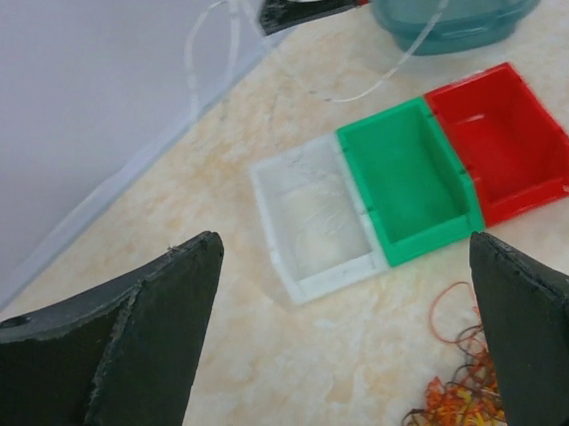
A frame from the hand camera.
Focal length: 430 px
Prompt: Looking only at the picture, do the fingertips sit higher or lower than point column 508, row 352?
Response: higher

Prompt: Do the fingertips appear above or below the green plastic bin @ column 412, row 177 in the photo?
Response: below

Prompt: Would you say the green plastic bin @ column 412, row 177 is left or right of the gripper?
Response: right

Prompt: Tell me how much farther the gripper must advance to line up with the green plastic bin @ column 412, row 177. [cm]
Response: ~30.4 cm

